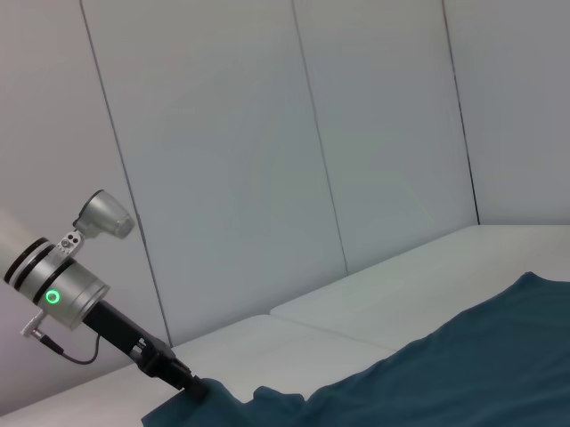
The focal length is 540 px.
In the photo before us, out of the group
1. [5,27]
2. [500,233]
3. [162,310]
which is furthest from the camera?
[500,233]

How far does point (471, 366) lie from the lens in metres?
0.602

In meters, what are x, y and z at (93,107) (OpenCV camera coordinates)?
(-0.315, -0.173, 0.869)

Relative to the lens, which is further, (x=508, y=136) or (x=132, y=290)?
(x=508, y=136)

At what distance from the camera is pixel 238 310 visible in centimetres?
100.2

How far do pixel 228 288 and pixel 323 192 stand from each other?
0.905 ft

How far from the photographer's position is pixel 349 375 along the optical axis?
2.146 feet

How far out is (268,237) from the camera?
103.2 cm

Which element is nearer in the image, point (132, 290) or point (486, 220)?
point (132, 290)

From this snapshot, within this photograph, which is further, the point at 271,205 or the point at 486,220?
the point at 486,220

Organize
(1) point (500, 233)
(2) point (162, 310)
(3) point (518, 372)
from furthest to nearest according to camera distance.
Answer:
(1) point (500, 233) → (2) point (162, 310) → (3) point (518, 372)

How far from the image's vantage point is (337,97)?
110.5 centimetres

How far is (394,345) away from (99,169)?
53.4 centimetres

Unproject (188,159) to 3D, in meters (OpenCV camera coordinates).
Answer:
(-0.179, -0.098, 0.950)

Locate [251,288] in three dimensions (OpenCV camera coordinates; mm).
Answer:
(-73, 138, 1016)

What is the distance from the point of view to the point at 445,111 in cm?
125.0

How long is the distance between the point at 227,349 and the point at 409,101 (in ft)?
2.239

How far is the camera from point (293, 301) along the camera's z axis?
1.028 meters

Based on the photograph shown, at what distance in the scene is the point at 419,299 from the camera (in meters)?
0.868

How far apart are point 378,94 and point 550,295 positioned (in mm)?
573

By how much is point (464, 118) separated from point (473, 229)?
0.854 ft

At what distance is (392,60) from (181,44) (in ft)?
1.549

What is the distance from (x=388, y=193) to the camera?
1.176 meters
